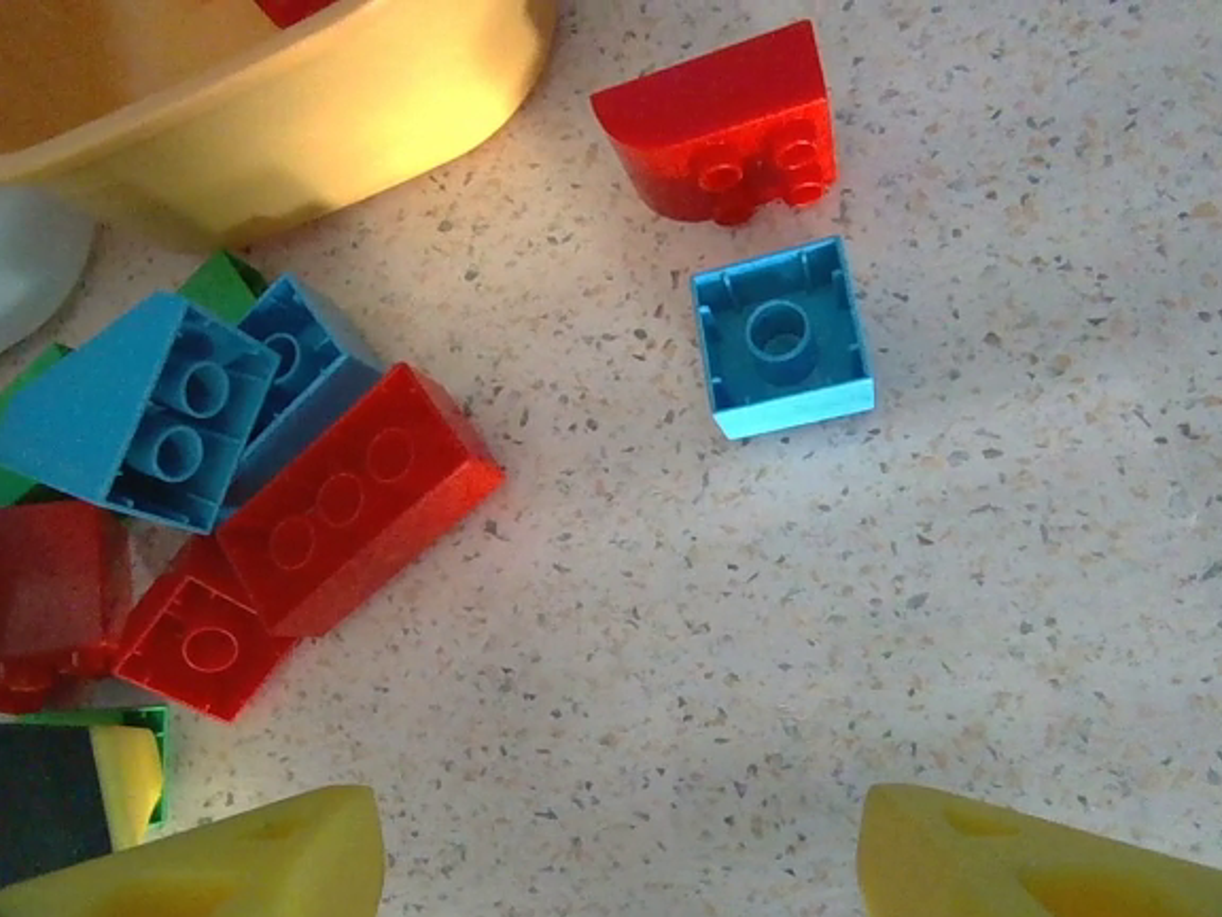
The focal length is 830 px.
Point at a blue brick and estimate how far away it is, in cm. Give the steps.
Pixel: (783, 344)
Opposite edges: (761, 256), (800, 426)
Span in pixels = √((800 - 761)² + (426 - 256)²) = 174 px
Physical span ≈ 3.6 cm
Distance from the camera = focal length · physical span / span in pixels = 830 · 3.6 / 174 = 17.2 cm
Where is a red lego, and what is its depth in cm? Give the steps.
Pixel: (718, 136)
Opposite edges: (629, 174), (828, 104)
Span in pixels = √((828 - 629)² + (174 - 104)²) = 211 px
Physical span ≈ 4.4 cm
Distance from the camera = focal length · physical span / span in pixels = 830 · 4.4 / 211 = 17.3 cm
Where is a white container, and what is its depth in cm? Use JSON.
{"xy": [5, 249], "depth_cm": 23.1}
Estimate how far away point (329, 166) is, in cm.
20.3
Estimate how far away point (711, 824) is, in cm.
17.7
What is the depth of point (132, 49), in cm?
26.0
